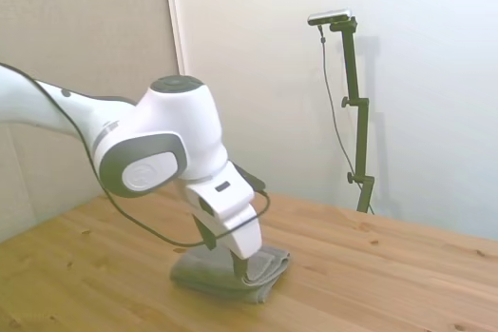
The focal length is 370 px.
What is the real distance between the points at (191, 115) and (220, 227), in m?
0.187
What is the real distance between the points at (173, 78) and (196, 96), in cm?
4.9
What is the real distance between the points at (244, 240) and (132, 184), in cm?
17.3
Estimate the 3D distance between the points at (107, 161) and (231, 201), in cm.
16.8
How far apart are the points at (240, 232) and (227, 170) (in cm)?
8.6
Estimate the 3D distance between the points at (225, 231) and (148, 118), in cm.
20.4
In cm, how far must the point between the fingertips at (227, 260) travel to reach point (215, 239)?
4.4
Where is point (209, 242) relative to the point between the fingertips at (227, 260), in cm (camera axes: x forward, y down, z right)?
1.9, -2.6, -3.2
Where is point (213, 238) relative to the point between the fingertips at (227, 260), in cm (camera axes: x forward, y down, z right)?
2.2, -3.2, -2.5
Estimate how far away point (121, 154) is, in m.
0.442
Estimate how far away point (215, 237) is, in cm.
67.8
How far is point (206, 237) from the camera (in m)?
0.665
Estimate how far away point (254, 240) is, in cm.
51.8
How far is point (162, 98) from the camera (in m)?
0.459
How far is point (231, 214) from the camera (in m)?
0.495
